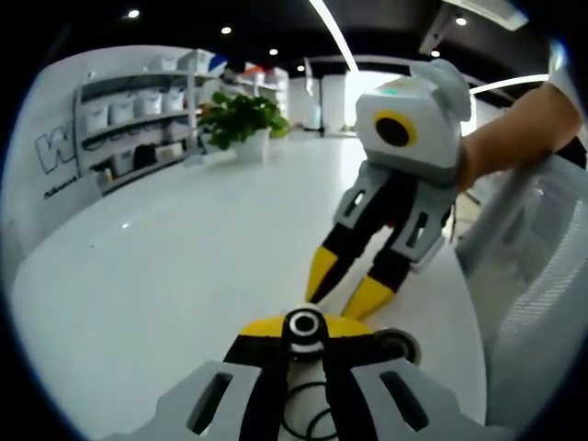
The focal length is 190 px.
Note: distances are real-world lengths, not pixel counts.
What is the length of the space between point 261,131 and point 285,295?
0.678m

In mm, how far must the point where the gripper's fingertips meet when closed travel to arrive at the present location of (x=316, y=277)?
34

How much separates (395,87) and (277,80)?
14.313 feet

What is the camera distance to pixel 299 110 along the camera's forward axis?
14.572ft

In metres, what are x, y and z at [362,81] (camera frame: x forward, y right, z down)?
(3.750, 1.561, -3.638)

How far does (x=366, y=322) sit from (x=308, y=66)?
7.141ft

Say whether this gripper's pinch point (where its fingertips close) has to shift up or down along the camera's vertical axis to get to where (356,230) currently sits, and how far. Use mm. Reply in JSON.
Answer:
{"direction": "up", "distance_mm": 55}

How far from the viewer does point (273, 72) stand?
3.176m

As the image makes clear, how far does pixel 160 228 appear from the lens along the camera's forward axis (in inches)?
10.89

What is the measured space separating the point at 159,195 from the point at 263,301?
0.501 meters

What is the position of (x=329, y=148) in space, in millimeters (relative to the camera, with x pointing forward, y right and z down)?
(1076, 170, -455)

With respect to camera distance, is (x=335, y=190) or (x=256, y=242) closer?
(x=256, y=242)

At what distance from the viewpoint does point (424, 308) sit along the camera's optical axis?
13.7 centimetres

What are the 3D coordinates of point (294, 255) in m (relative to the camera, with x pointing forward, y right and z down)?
(0.213, -0.006, 0.033)

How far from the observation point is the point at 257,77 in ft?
8.663

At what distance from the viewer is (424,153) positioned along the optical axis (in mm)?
95

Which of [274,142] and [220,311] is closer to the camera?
[220,311]

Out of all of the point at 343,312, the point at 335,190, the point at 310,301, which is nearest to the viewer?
the point at 343,312

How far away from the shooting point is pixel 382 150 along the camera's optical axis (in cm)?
11.7

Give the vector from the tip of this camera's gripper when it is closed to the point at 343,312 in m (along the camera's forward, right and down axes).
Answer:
(0.003, 0.025, -0.001)

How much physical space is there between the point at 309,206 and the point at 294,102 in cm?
517.2

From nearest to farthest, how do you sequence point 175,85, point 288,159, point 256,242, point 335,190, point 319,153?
point 256,242
point 335,190
point 288,159
point 319,153
point 175,85

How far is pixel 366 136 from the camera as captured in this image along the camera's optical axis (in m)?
0.117

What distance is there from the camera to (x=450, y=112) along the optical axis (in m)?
0.079

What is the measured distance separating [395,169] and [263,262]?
0.514 feet

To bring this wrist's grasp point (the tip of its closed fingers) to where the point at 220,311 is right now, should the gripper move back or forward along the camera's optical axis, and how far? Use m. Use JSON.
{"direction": "forward", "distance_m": 0.029}

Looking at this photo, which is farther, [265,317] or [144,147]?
[144,147]
